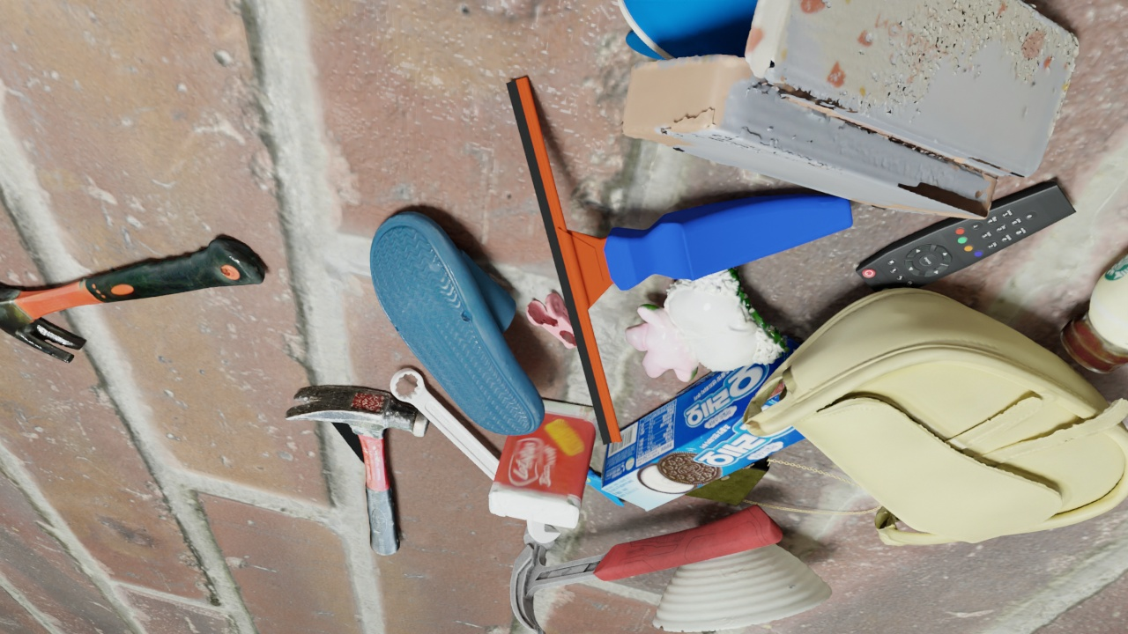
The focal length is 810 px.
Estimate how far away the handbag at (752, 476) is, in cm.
74.6
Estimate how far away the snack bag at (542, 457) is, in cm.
70.4
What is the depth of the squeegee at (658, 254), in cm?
51.6
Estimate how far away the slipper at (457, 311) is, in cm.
63.9
